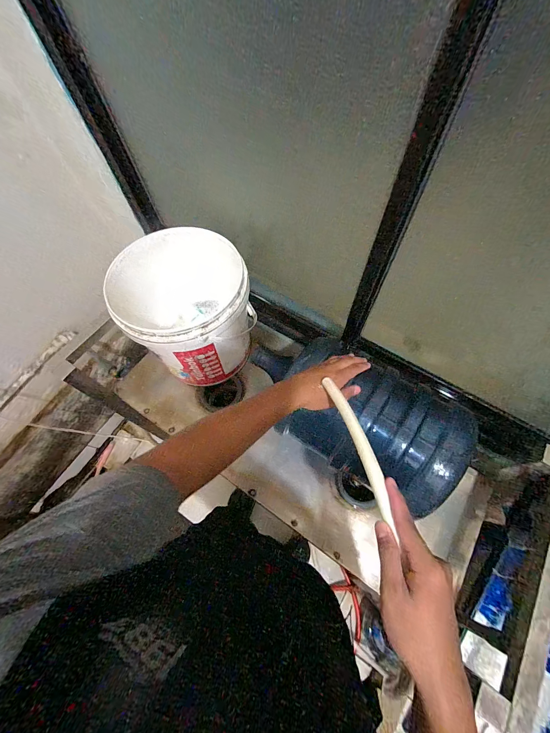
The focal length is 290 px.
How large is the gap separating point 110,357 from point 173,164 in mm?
816

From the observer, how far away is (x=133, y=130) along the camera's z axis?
2.239 feet

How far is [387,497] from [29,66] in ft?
3.959

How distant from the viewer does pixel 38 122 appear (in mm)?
786

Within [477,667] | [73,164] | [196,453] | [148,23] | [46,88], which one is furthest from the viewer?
[73,164]

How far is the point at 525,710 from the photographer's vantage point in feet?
1.309

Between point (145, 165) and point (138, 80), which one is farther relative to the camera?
point (145, 165)

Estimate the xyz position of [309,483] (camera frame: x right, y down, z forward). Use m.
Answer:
(0.086, 0.295, 0.729)

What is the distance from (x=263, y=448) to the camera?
0.758 meters

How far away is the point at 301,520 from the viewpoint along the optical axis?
69.6 cm

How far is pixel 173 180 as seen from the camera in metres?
0.796

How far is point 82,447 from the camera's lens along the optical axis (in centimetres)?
134.0

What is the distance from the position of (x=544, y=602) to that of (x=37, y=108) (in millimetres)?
1522

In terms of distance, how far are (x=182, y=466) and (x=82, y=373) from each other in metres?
0.983

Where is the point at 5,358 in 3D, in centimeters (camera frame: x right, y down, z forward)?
(-87.9, -2.8, 94.0)

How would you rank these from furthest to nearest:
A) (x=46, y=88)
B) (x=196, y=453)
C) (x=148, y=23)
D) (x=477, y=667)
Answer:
1. (x=46, y=88)
2. (x=477, y=667)
3. (x=148, y=23)
4. (x=196, y=453)

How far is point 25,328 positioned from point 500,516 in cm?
145.2

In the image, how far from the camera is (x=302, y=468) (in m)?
0.744

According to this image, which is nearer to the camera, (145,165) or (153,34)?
(153,34)

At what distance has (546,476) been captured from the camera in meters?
0.546

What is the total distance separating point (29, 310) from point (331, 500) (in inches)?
44.42

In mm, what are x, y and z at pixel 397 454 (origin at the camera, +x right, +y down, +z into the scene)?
(217, 156, 512)

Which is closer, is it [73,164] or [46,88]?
[46,88]
